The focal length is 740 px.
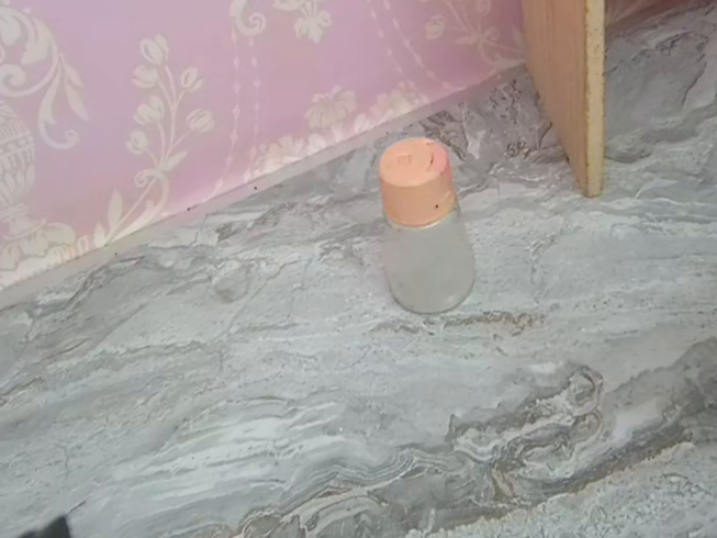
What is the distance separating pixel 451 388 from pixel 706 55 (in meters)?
0.42

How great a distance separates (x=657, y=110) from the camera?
2.099ft

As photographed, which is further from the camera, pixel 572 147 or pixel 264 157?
pixel 264 157

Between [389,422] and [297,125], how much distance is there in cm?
30.5

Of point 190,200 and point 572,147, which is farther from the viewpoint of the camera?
point 190,200

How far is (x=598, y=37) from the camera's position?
487 mm

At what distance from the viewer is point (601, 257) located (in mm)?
545

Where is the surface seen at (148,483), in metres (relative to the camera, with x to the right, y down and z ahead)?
(-0.129, 0.121, 0.510)

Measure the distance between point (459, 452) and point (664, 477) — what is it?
0.395 feet

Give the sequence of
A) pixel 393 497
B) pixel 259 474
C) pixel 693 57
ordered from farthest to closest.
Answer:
pixel 693 57 → pixel 259 474 → pixel 393 497

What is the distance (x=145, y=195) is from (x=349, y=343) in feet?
0.83

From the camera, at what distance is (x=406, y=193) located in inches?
18.77

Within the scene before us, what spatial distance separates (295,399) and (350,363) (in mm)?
43

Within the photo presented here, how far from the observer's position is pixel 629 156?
608mm

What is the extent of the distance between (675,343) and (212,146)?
0.42 meters

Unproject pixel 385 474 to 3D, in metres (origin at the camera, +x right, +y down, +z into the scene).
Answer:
(0.020, 0.113, 0.477)

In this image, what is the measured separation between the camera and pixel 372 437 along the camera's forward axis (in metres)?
0.49

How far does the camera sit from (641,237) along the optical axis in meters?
0.55

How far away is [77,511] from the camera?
0.51 meters

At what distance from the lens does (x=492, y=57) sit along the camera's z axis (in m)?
0.73

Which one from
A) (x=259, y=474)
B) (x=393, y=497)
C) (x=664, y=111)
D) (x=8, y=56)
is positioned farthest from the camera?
(x=664, y=111)

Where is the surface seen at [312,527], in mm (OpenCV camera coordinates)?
(-24, 137, 466)

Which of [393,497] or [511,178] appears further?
[511,178]
